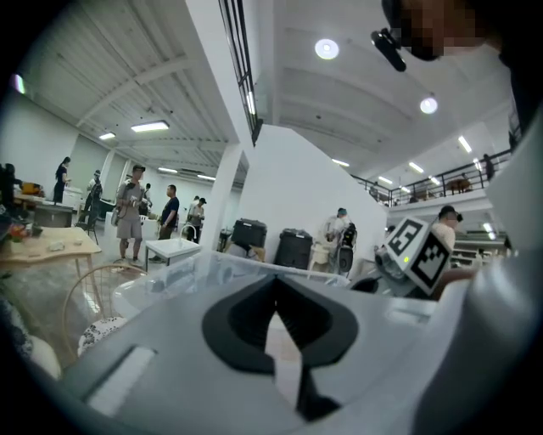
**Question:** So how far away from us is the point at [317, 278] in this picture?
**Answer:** Approximately 50.5 cm.

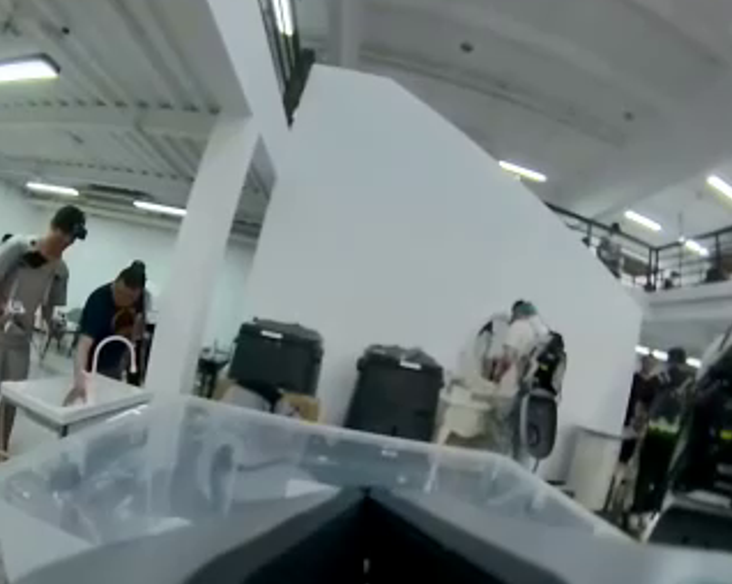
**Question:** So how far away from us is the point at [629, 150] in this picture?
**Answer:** Approximately 632.8 cm.

